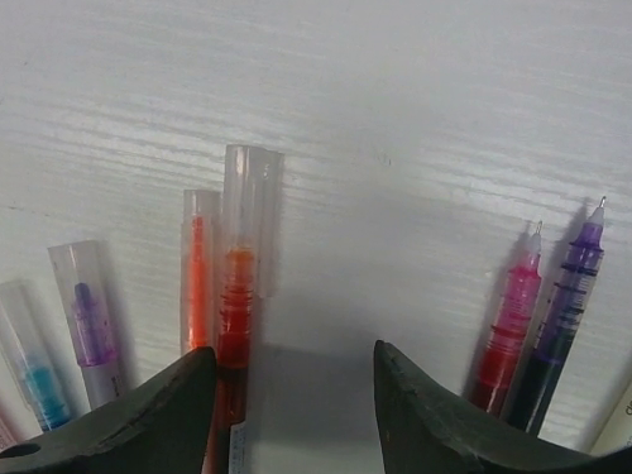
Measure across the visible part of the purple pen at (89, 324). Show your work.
True size ≈ 1.2 cm
Edge pixels: (69, 328), (109, 321)
Size in pixels = √((109 − 69)² + (328 − 321)²) = 41 px
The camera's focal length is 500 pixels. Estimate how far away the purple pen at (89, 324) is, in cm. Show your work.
Depth = focal length × true size ÷ size in pixels = 500 × 1.2 ÷ 41 = 14.6 cm
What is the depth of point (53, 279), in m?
0.160
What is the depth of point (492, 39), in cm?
13.4
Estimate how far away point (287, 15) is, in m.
0.139
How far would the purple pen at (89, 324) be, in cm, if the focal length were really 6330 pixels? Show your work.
Depth = focal length × true size ÷ size in pixels = 6330 × 1.2 ÷ 41 = 185.3 cm
